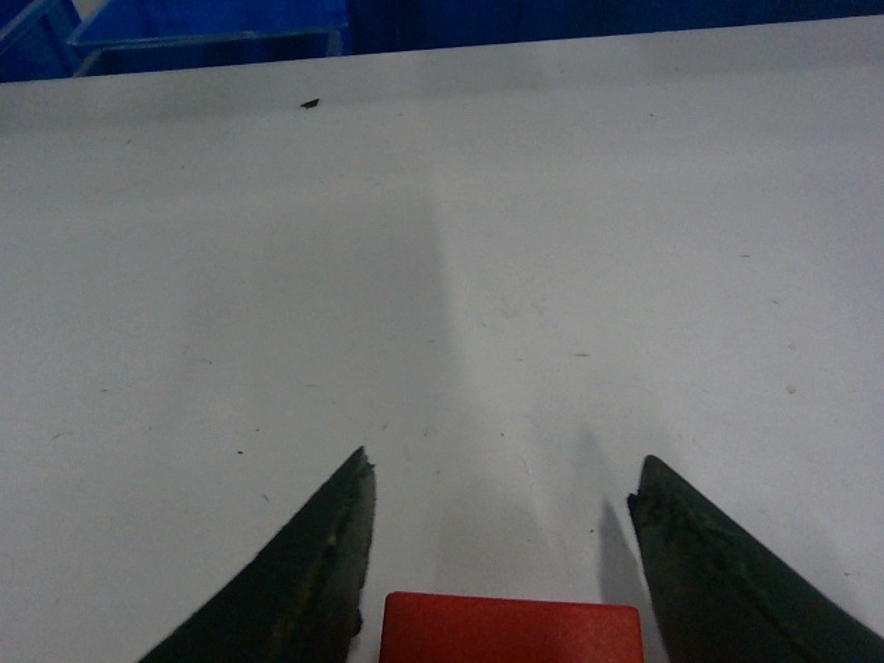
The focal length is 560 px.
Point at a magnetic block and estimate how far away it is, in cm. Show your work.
Position in the image: (510, 629)
Edges: (384, 627), (641, 627)
Size in pixels = 641 - 384 = 257 px
Actual size: about 3.8 cm
Depth = focal length * actual size / size in pixels = 560 * 3.8 / 257 = 8.3 cm
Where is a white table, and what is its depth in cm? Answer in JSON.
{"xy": [444, 278], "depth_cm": 15.4}
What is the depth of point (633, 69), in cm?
21.0
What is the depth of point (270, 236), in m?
0.164
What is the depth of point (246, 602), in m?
0.066
